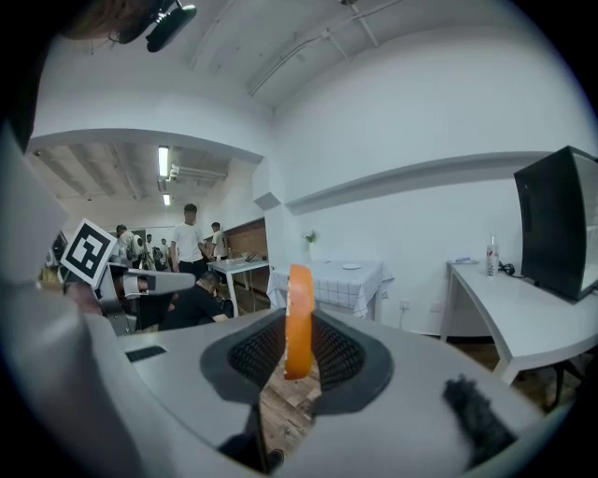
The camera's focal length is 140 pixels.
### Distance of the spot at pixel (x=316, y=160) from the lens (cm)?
Approximately 132.7 centimeters

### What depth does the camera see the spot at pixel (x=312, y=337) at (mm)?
Approximately 97 millimeters

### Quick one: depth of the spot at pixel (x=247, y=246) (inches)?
Approximately 106.1 inches

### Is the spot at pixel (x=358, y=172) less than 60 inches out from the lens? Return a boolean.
True

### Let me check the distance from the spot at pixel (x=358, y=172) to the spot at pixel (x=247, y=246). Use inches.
Approximately 92.8 inches

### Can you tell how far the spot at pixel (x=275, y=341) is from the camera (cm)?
Approximately 8.9 centimeters

